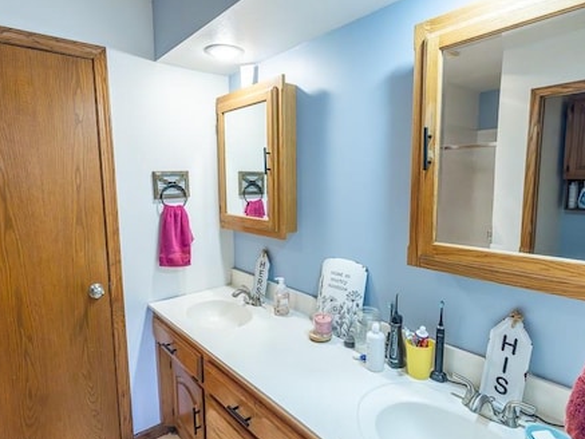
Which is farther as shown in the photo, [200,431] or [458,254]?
[200,431]

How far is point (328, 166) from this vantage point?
1.55 metres

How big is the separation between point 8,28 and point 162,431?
211 cm

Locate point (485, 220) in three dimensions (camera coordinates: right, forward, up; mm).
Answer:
(550, 1027, -4)

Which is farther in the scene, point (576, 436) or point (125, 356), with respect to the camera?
point (125, 356)

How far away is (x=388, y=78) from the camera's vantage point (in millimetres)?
1300

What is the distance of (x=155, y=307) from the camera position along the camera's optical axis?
1.87 metres

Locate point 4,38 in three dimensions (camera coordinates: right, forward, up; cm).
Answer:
(-116, 144, 73)

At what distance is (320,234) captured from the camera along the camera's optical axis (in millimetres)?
1630

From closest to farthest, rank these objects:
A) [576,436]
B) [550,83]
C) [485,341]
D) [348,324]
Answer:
[576,436] → [550,83] → [485,341] → [348,324]

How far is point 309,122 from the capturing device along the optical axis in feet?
5.30

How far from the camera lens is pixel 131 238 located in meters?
1.83

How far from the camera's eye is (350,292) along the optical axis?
1.47 metres

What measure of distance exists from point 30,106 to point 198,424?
1.57 metres

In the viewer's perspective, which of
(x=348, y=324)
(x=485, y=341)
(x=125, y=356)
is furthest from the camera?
(x=125, y=356)

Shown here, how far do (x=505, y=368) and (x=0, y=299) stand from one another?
192cm

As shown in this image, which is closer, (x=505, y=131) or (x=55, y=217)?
(x=505, y=131)

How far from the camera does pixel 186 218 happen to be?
6.42 feet

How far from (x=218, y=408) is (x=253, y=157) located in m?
1.15

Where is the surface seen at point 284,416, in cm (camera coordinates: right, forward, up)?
(-2, 103, -58)

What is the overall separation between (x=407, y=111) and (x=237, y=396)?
1.16 metres

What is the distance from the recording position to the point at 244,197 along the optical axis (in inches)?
75.2

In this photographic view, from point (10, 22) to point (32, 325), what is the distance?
50.5 inches
